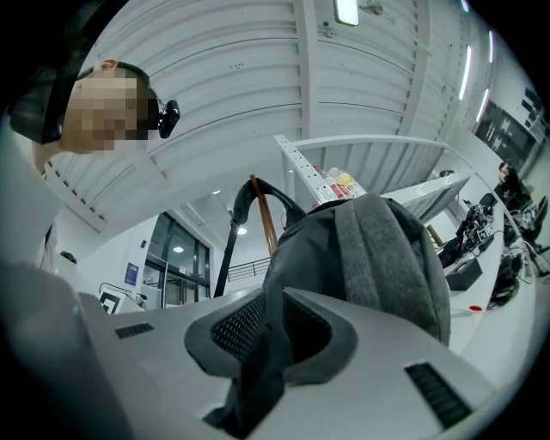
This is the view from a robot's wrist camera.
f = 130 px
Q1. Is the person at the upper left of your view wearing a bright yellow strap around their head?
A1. No, the strap around that person's head is black.

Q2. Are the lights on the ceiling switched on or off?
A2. The ceiling lights are switched on.

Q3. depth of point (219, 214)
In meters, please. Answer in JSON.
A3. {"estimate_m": 4.29}

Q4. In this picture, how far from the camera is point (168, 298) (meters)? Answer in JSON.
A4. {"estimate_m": 2.72}

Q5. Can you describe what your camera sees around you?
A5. I'm in a large indoor space with a white ribbed ceiling and long lights. A bag sits just past the pale surface in front of me, and a person with something strapped to their head leans in at the upper left. There are large dark windows in the background and dark equipment on the right.

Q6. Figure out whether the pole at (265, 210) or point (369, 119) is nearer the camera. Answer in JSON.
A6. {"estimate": "pole at (265, 210)"}

